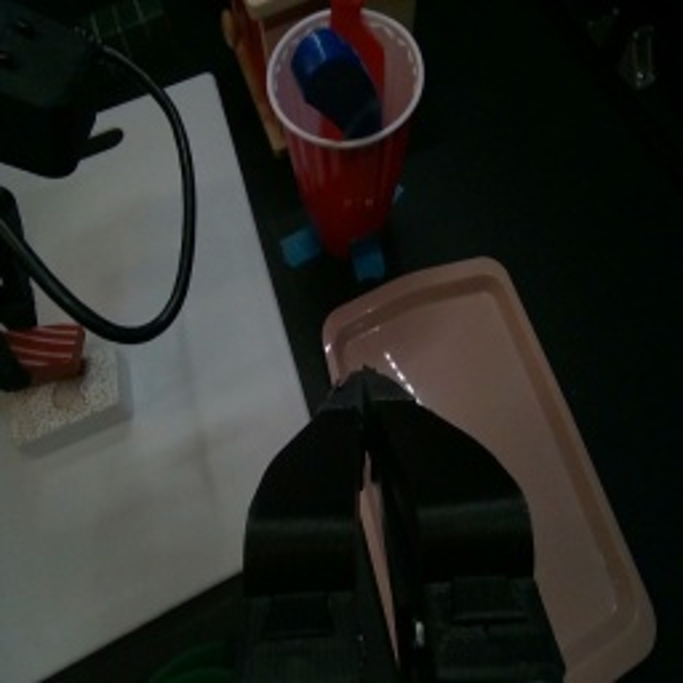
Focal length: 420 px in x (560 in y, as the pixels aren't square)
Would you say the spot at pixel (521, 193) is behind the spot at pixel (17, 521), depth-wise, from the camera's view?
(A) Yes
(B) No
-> (A) Yes
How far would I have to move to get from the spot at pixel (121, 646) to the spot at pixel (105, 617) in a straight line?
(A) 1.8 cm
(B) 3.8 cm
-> (A) 1.8 cm
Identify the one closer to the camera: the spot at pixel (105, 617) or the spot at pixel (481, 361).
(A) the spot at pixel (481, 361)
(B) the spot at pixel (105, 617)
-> (B) the spot at pixel (105, 617)
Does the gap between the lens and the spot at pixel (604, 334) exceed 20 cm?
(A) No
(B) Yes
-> (B) Yes
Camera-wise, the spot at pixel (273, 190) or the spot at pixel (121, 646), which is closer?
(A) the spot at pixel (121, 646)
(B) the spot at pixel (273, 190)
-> (A) the spot at pixel (121, 646)
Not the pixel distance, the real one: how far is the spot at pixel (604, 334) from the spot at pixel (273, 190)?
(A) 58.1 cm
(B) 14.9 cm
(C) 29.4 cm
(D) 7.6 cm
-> (C) 29.4 cm
